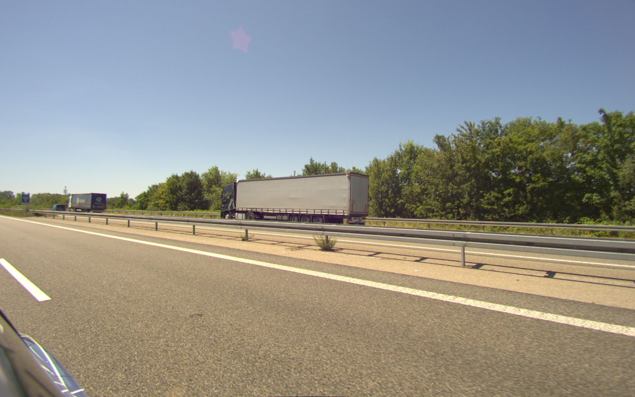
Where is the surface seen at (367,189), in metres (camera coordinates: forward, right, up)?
(22.61, 3.75, 0.51)

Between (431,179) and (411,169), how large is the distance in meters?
5.25

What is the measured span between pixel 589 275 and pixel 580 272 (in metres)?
0.21

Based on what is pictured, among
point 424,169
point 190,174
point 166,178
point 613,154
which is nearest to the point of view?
point 613,154

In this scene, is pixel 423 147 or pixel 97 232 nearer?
pixel 97 232

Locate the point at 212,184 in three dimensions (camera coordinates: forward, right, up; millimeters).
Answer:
(62025, -18907, 2375)

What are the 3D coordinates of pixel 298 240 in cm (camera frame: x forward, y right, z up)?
(1230, -53, -156)

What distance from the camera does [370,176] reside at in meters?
22.5

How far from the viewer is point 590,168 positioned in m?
22.6

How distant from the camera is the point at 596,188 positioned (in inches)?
915

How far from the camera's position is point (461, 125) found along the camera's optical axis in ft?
87.3

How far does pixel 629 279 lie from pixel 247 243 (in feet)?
31.4

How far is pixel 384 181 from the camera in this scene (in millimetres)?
23685

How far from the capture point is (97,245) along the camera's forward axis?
37.0ft

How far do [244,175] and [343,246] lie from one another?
44.0 metres

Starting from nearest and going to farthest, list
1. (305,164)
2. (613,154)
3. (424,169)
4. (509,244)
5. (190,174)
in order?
1. (509,244)
2. (613,154)
3. (424,169)
4. (305,164)
5. (190,174)

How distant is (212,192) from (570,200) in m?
57.2

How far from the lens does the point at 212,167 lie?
63.3 metres

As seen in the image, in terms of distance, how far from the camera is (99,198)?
63.1 m

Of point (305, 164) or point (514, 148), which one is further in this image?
point (305, 164)

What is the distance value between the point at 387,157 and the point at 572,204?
1660cm

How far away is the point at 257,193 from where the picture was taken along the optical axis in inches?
1193

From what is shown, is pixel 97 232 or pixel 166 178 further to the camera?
pixel 166 178
